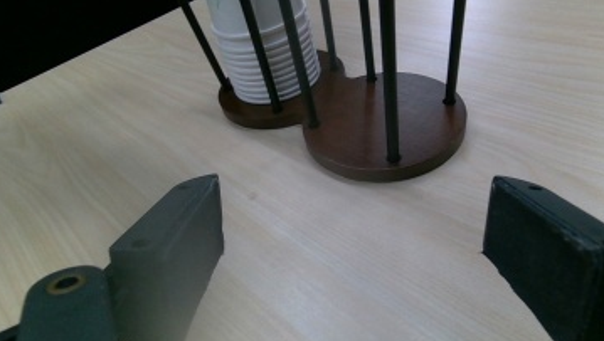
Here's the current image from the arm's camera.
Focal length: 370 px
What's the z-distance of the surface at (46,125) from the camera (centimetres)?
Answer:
36.4 centimetres.
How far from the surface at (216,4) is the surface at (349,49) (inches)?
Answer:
5.8 inches.
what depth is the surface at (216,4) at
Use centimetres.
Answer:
23.8 centimetres.
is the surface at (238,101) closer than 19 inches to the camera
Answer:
Yes.
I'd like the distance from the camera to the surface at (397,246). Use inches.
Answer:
7.1 inches.
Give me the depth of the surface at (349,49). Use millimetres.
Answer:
344 millimetres.
